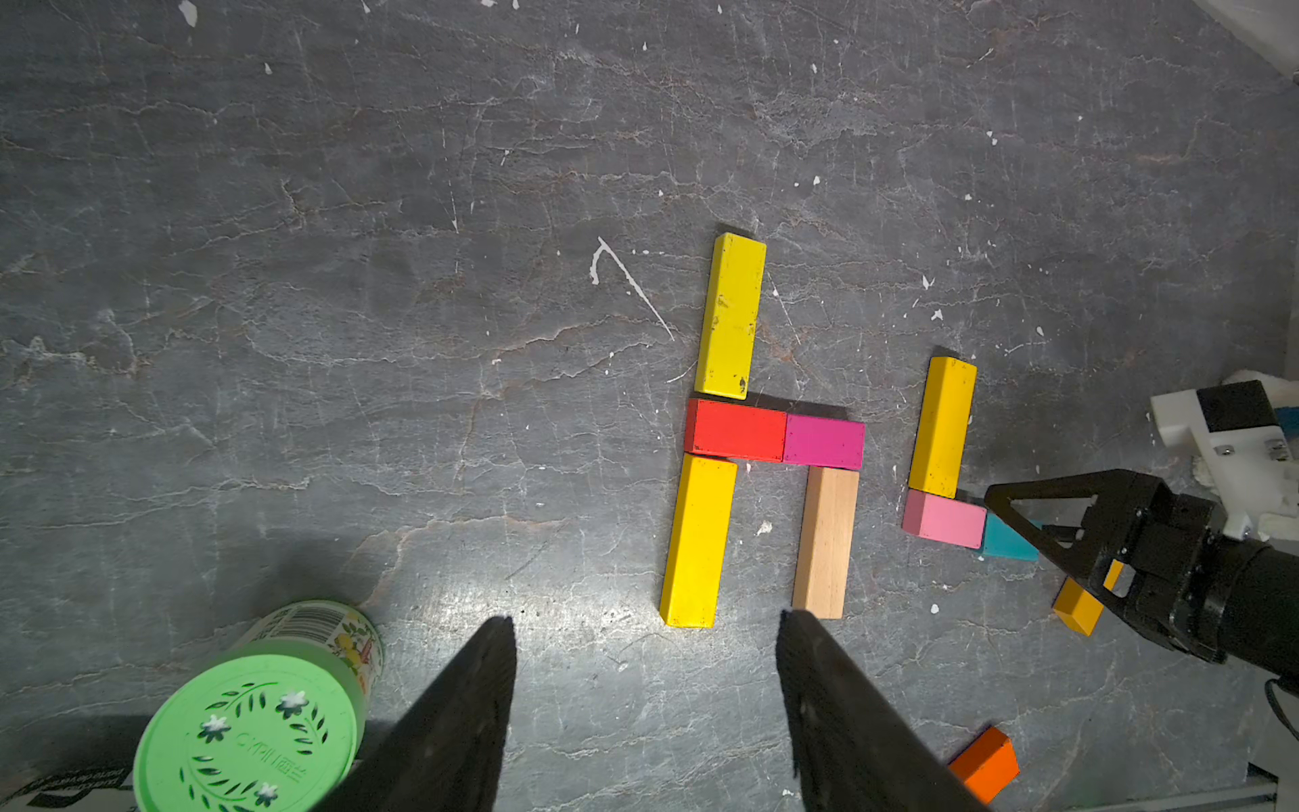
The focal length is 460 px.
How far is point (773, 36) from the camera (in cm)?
29.1
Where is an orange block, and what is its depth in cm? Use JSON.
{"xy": [985, 765], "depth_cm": 32.6}
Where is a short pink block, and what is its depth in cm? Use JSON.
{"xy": [944, 520], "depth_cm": 31.4}
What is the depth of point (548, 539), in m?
0.247
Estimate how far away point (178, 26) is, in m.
0.198
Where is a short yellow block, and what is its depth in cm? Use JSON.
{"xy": [949, 387], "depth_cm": 31.8}
